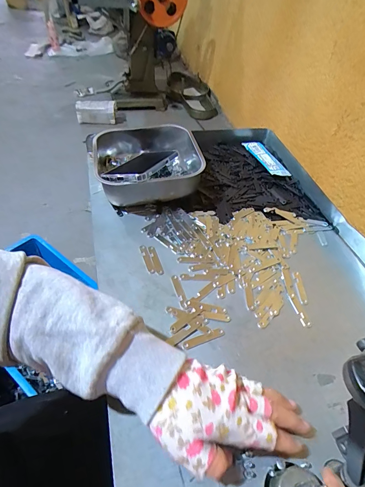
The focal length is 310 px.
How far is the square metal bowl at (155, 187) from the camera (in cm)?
54.9
